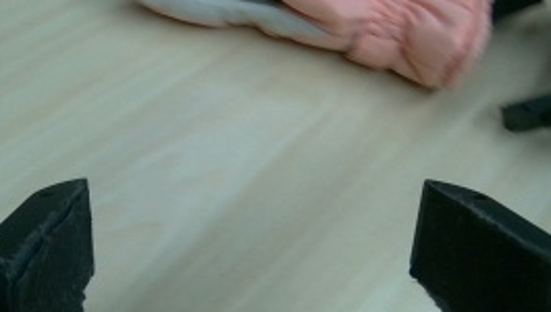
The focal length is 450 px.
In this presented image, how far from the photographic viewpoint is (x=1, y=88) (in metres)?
0.214

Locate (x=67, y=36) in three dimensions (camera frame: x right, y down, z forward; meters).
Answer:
(-0.115, -0.066, 0.239)

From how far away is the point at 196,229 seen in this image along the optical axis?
0.675ft

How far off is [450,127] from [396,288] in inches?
4.13

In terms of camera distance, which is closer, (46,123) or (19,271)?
(19,271)

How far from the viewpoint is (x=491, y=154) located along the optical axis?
10.68 inches

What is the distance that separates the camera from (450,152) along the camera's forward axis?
264mm

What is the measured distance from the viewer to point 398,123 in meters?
0.266

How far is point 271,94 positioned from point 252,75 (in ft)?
0.051

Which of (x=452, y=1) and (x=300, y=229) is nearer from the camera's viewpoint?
(x=300, y=229)

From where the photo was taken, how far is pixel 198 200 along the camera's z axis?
0.697 ft

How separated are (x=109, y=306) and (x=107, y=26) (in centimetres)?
15.6

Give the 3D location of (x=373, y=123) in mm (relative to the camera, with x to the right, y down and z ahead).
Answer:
(53, -18, 261)

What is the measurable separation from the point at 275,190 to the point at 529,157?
15.3cm

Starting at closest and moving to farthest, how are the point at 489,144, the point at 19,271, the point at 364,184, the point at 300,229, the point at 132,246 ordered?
the point at 19,271 → the point at 132,246 → the point at 300,229 → the point at 364,184 → the point at 489,144

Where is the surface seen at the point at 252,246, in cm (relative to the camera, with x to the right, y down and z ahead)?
(-1.1, 4.2, 20.9)

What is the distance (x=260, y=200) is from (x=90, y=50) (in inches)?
4.88

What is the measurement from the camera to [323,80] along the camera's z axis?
26.8 cm

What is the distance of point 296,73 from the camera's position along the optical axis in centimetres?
26.5

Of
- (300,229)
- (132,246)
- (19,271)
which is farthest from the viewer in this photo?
(300,229)

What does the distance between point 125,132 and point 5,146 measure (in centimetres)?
5.7

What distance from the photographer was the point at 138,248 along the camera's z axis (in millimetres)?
194

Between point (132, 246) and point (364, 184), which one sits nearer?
point (132, 246)
